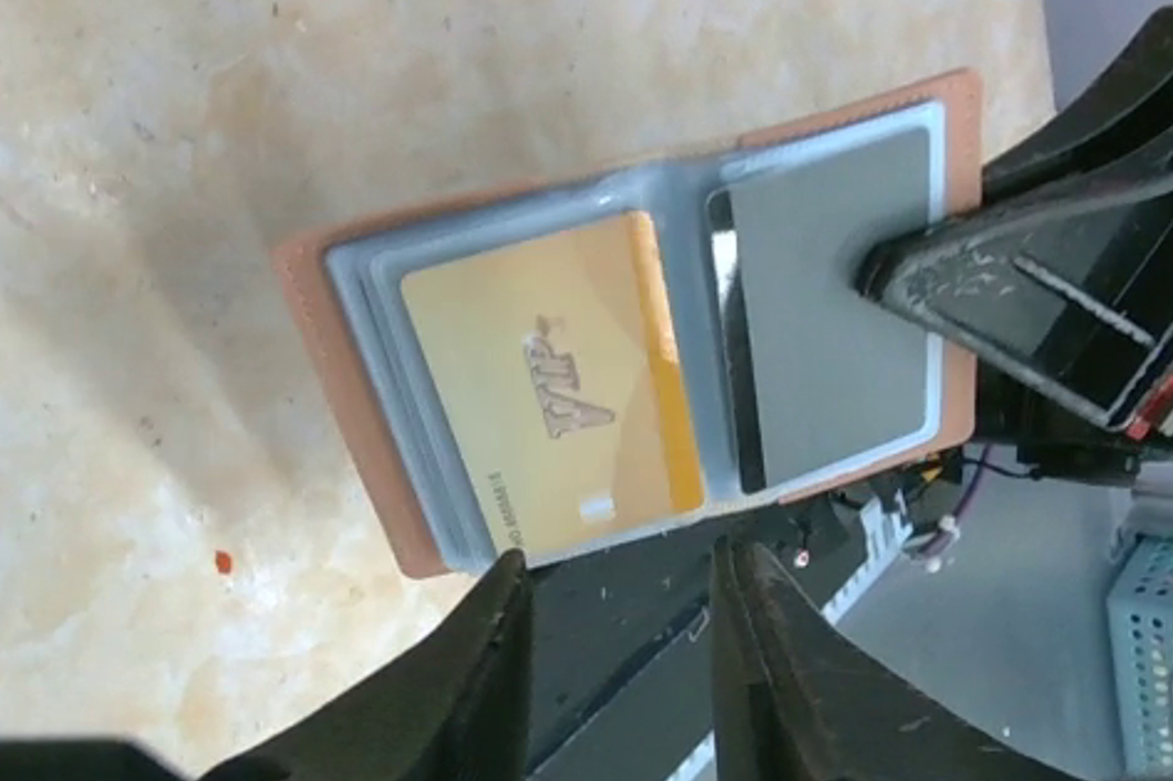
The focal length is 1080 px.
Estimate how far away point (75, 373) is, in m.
0.268
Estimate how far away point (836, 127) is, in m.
0.226
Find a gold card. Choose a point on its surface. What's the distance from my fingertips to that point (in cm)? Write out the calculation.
Where the fingertips would meet: at (637, 568), depth ≈ 14.9 cm
Gold card: at (544, 316), depth ≈ 23.1 cm
Forward = object depth - fingertip depth = 23.1 - 14.9 = 8.2 cm
Right of the fingertips ≈ -2.0 cm
Down from the fingertips ≈ -4.4 cm
Straight-line distance = √(forward² + right² + down²) = √(8.2² + (-2.0)² + (-4.4)²) = 9.5 cm
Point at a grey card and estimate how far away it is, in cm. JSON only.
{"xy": [814, 211], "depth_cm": 23.5}
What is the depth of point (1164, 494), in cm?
83.6
